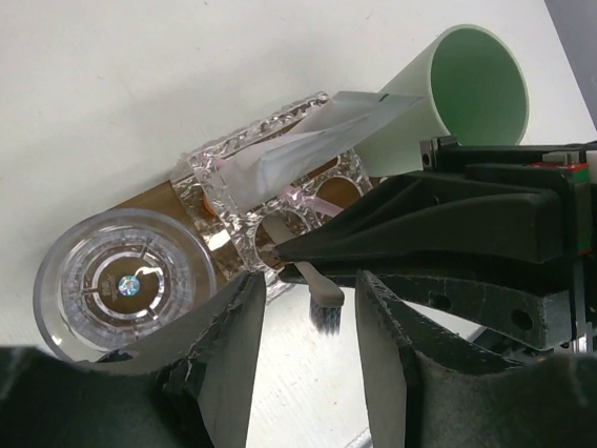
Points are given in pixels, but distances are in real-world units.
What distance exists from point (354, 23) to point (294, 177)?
0.877 feet

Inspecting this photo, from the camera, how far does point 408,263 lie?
0.173 m

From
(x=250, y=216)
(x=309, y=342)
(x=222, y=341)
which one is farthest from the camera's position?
(x=309, y=342)

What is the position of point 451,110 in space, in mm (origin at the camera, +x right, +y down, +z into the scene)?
(120, -89, 321)

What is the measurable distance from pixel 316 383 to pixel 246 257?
0.178 metres

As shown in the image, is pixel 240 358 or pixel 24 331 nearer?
pixel 240 358

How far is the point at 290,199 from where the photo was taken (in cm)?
25.3

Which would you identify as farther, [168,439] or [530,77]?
[530,77]

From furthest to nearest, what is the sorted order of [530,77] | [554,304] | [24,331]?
[530,77], [24,331], [554,304]

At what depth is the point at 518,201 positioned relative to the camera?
0.130m

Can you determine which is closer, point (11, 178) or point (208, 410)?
point (208, 410)

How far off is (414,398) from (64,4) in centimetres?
36.6

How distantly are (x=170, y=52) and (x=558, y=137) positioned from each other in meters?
0.475

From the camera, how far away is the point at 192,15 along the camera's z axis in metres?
0.346

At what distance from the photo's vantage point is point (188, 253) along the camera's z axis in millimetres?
240

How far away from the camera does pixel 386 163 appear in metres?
0.320

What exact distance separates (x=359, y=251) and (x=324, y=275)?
23 millimetres

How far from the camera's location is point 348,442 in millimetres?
366

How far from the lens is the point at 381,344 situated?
8.9cm

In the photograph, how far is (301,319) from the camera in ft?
1.175

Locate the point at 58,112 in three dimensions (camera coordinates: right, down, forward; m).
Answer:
(-0.174, -0.081, 0.301)

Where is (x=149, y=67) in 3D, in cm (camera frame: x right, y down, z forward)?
(-11.8, -12.4, 32.9)

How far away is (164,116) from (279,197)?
14.2cm
